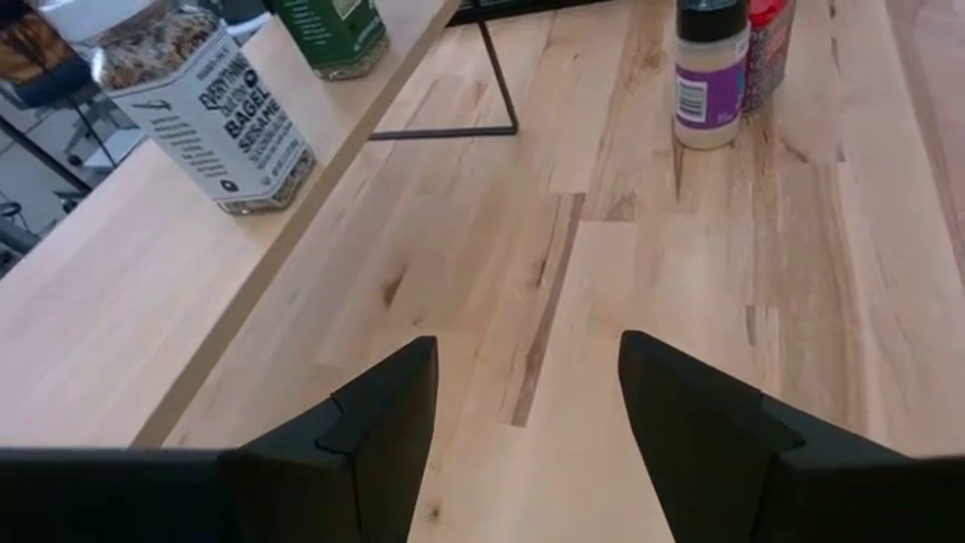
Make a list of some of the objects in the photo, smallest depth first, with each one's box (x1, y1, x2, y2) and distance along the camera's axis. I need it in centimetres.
- clear plastic seasoning jar: [39, 0, 315, 214], 18.6 cm
- green label spice jar: [274, 0, 389, 80], 29.2 cm
- spice bottle with purple label: [674, 0, 749, 149], 31.6 cm
- red spice jar: [743, 0, 796, 113], 33.7 cm
- black metal wire stand: [369, 20, 519, 142], 47.0 cm

